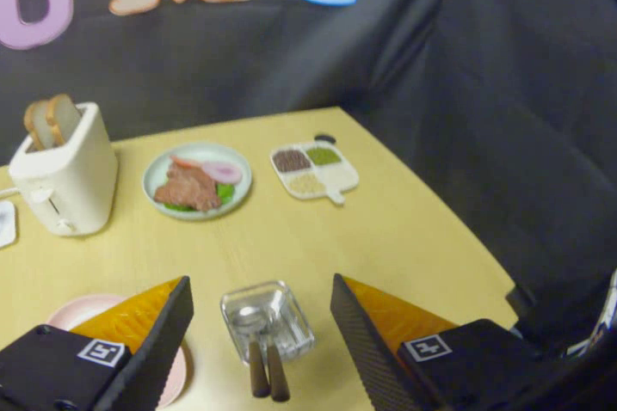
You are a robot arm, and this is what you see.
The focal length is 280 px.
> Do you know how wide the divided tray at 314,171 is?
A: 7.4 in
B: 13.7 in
A: 7.4 in
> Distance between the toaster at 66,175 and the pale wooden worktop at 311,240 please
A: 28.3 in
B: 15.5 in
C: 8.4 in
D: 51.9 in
B: 15.5 in
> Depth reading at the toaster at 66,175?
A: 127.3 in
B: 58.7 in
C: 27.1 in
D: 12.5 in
D: 12.5 in
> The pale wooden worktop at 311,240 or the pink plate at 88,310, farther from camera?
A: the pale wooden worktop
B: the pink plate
A: the pale wooden worktop
